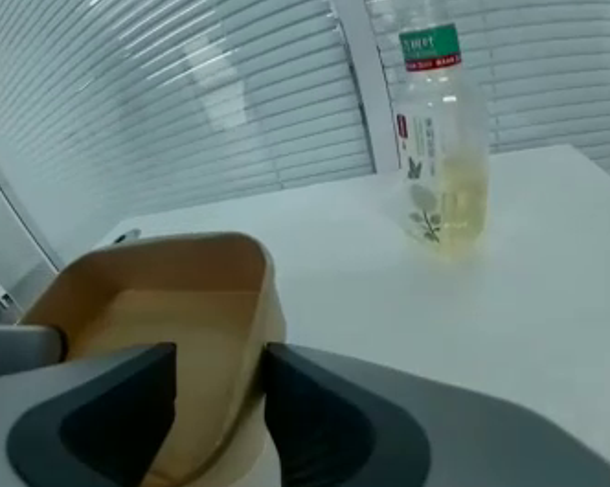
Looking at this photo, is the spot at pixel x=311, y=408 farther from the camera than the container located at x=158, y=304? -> nope
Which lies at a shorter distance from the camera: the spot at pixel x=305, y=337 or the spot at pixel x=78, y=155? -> the spot at pixel x=305, y=337
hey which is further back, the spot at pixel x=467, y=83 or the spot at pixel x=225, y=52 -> the spot at pixel x=225, y=52
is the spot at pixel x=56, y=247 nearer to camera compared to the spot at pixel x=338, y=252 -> nope
